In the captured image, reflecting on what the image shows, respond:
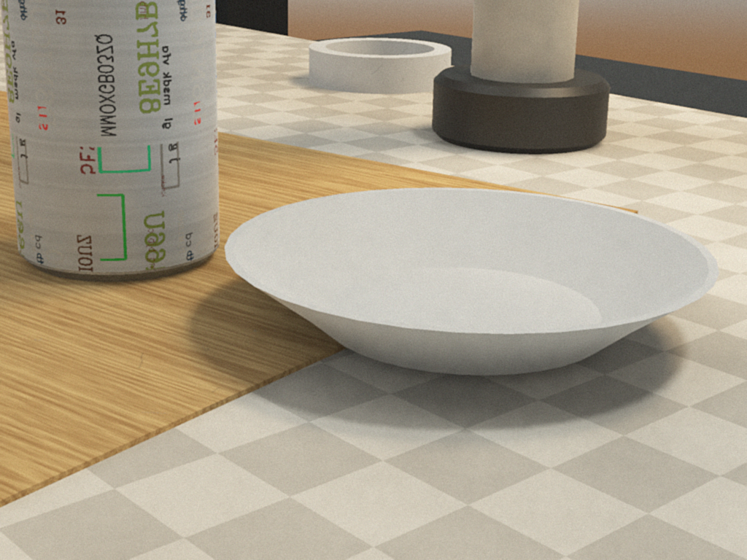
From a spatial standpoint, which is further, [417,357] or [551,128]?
[551,128]

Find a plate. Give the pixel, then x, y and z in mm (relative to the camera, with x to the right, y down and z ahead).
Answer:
(470,275), at (34, -2, 439)

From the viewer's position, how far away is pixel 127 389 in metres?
0.347

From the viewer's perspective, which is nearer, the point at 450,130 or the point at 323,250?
the point at 323,250

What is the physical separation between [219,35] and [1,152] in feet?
1.601

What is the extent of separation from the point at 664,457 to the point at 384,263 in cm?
15.3

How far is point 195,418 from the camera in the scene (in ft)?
1.098

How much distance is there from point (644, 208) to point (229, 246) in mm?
232

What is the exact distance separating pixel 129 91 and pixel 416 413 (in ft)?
0.506

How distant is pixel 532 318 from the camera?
0.398 meters

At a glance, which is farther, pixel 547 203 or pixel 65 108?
pixel 547 203

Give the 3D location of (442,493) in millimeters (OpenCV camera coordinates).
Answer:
(17, 51, 297)

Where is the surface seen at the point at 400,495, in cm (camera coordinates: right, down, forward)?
(0.6, 5.1, 29.6)

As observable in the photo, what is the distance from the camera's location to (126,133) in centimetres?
41.7

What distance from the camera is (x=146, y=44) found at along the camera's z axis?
41.0cm

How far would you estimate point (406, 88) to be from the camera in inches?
32.38

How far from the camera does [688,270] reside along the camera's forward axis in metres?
0.394

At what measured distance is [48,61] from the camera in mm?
410
